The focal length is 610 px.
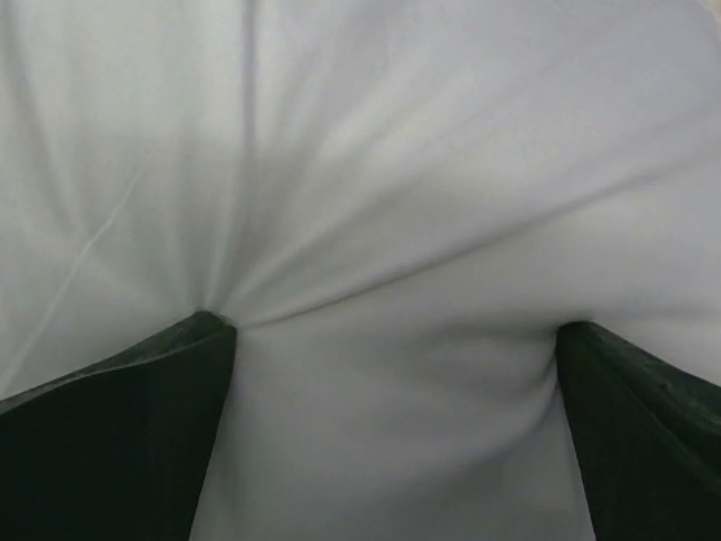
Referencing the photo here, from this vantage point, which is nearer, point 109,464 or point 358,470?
point 109,464

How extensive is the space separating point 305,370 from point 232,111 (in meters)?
0.058

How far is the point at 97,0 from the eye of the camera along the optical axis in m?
0.137

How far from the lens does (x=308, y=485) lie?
13.3cm

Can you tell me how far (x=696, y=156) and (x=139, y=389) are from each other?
12.6 centimetres

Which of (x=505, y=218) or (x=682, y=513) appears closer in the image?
(x=682, y=513)

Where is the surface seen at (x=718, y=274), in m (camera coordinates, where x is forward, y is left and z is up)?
(0.133, -0.082, -0.001)

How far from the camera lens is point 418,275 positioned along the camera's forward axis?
13.5 centimetres

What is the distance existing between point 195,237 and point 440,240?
0.054 meters

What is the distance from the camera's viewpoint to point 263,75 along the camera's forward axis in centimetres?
13.2

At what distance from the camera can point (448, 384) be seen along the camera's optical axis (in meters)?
0.136

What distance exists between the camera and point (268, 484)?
0.135m

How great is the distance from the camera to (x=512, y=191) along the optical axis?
131 mm

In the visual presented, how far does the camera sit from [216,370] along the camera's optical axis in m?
0.137

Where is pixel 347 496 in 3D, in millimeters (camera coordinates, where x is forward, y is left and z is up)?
(133, 3, -49)

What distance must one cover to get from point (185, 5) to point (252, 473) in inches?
4.08

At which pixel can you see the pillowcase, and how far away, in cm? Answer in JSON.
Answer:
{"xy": [373, 118], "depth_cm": 13.3}
